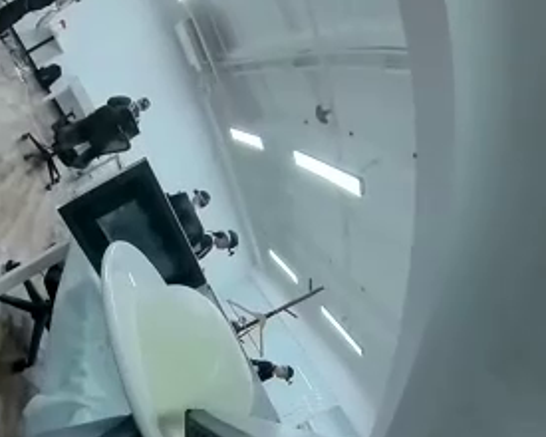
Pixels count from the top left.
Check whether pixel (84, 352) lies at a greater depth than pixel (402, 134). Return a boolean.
False
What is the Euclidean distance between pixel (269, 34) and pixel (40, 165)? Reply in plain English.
Around 3.41 meters, point to point.
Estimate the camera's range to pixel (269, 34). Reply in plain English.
Maybe 4.03 meters.
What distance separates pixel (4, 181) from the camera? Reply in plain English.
Estimated at 1.68 meters.
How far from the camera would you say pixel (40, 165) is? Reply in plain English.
2.59 meters.
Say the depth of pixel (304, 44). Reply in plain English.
Pixel (304, 44) sits about 3.65 meters away.
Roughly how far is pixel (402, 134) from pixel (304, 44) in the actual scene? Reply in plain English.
I get 1.55 meters.
